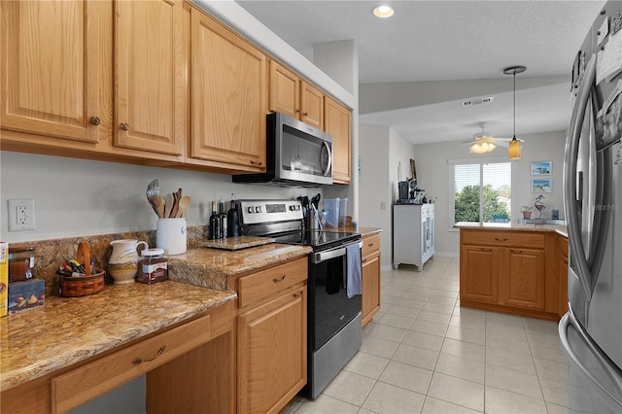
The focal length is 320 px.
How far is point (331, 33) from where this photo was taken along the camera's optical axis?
10.2ft

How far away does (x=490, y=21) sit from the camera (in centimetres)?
274

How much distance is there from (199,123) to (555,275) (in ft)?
11.4

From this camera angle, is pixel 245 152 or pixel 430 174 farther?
pixel 430 174

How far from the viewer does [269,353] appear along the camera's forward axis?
1.60 meters

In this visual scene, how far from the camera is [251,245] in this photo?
1918 mm

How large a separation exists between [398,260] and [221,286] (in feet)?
15.5

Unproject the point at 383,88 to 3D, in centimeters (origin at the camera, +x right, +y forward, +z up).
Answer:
(102, 454, 166)

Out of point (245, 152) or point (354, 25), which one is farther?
point (354, 25)

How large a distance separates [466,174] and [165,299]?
7.01 m

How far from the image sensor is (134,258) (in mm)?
1475

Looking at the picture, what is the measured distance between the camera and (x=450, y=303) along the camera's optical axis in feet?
12.4

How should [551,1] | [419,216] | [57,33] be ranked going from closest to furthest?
[57,33] → [551,1] → [419,216]

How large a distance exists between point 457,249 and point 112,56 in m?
7.02

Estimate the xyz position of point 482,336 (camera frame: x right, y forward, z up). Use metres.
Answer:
(1.52, 2.87, -1.15)

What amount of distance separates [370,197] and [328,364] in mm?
3934

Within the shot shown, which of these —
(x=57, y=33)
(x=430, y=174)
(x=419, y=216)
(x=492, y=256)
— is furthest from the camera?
(x=430, y=174)

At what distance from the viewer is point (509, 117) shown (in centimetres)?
513

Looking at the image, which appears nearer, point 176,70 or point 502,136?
point 176,70

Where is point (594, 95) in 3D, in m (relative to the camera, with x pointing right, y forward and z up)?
(0.91, 1.03, 0.36)

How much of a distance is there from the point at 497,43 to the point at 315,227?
249 centimetres

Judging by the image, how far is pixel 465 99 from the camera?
13.7ft

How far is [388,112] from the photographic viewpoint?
461 cm
